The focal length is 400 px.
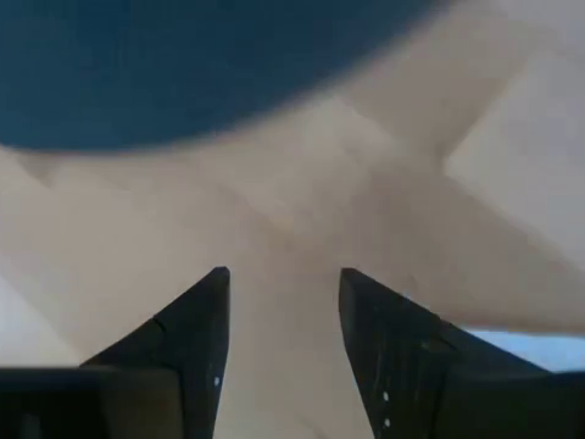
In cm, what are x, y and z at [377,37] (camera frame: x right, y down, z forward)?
(2.5, -5.4, 12.0)

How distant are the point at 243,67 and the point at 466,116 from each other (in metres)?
0.070

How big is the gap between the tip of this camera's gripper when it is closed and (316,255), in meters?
0.022

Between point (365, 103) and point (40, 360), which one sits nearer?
point (365, 103)

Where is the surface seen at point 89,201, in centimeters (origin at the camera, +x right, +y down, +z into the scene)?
(-7.9, -0.7, 14.6)

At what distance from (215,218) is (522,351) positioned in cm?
10.2

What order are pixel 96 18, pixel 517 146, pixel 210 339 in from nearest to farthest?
pixel 210 339 → pixel 517 146 → pixel 96 18

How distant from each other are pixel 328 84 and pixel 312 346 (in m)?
0.085

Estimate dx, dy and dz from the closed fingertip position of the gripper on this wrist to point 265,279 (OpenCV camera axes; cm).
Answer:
(-0.9, 0.2, 2.4)

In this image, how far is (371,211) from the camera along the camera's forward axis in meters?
0.125

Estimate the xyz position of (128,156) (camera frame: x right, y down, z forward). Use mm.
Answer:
(-61, -23, 141)

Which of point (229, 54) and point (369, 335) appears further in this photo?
point (229, 54)

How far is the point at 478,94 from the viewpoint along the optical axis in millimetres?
117

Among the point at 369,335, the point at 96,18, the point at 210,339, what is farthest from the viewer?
the point at 96,18

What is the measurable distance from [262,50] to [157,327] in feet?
0.320

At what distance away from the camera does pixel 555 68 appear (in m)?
0.113

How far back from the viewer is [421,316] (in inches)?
2.92

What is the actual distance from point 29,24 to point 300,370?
16.7cm

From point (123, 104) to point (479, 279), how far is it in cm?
13.3

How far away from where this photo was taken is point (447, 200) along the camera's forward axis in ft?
0.396

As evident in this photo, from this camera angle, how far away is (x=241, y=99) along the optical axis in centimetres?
13.0

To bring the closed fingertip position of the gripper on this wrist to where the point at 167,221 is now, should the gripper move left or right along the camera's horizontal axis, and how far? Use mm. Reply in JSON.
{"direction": "left", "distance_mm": 45}

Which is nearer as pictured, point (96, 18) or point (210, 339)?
point (210, 339)

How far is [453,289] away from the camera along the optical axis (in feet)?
0.400

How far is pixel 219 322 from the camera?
7.3 cm

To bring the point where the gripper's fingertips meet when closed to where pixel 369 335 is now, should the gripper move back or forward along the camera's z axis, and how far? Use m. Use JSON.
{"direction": "back", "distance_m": 0.022}

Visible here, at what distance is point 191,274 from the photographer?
139mm
